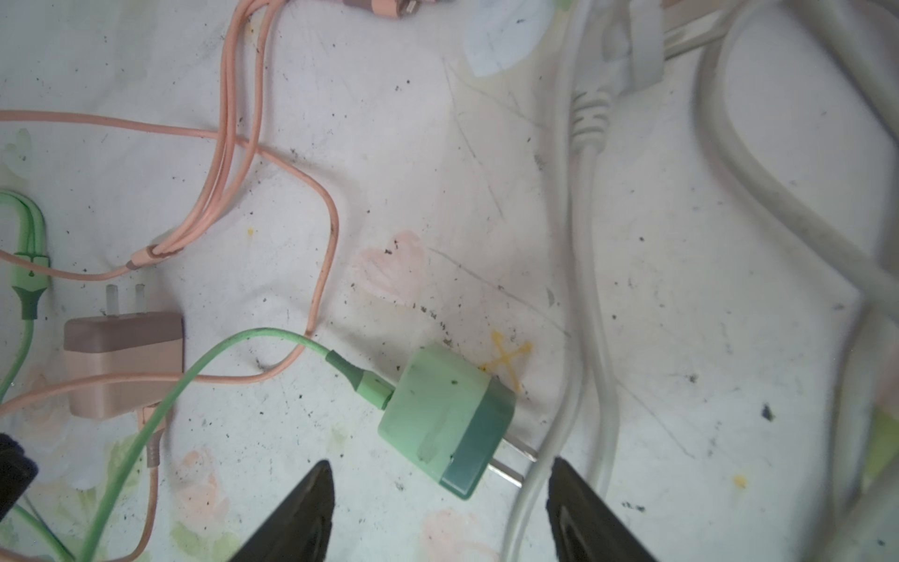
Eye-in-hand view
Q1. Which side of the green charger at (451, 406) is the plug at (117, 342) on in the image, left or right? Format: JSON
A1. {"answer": "left"}

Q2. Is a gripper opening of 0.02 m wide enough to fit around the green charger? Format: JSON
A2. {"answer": false}

